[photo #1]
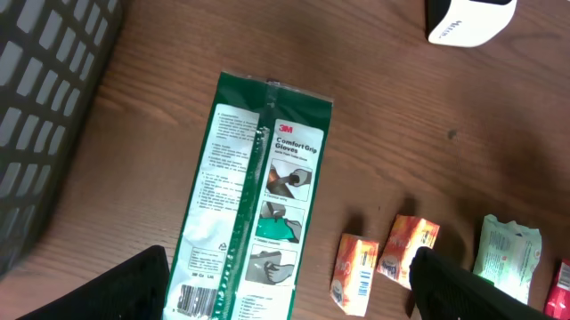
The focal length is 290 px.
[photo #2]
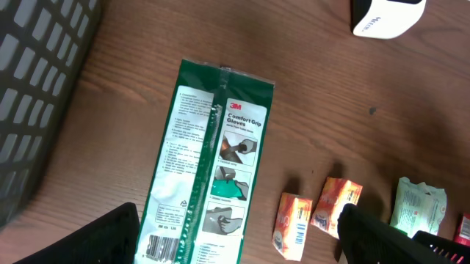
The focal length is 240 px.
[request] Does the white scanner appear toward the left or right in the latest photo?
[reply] right
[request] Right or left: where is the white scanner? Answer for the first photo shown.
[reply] right
